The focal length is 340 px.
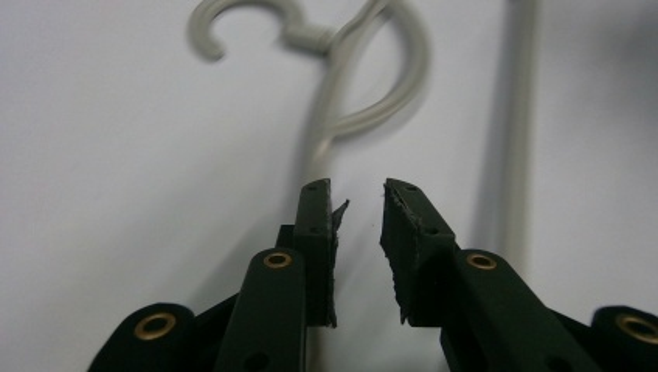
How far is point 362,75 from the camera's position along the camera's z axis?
0.614ft

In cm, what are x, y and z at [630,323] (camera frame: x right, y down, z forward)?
(5.4, 2.5, 6.0)

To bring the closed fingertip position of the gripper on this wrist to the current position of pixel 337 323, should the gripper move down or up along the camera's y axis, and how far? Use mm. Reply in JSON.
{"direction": "down", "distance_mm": 44}

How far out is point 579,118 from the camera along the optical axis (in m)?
0.183

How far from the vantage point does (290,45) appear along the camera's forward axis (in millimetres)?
194

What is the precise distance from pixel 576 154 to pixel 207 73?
198mm

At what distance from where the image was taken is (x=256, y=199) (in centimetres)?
14.8

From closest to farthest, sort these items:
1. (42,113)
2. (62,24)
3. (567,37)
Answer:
(42,113), (62,24), (567,37)

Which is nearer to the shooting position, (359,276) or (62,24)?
(359,276)

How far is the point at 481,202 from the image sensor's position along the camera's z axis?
0.509 ft

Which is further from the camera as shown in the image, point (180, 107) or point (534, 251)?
point (180, 107)

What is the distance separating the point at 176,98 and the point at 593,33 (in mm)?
260

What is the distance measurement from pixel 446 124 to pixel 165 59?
155 millimetres

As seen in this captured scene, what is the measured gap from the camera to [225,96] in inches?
6.84

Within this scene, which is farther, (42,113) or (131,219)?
(42,113)

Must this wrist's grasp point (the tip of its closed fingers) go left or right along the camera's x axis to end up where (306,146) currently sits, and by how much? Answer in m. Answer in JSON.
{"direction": "left", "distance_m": 0.021}

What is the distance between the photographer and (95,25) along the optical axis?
0.628ft

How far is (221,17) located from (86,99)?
3.47 inches

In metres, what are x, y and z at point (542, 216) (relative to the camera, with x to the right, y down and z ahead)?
(0.098, 0.014, 0.154)

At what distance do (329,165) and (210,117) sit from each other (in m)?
0.065

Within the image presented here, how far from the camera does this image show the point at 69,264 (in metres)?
0.130

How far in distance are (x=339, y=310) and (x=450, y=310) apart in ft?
0.217

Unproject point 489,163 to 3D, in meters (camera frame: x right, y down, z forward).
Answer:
(0.079, -0.011, 0.165)

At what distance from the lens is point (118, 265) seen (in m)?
0.131

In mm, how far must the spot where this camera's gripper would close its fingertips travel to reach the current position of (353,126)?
68

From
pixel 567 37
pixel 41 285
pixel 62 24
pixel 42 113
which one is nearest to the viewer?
pixel 41 285

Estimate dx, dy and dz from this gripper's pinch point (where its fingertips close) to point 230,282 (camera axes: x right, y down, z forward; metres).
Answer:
(-0.048, 0.030, 0.018)
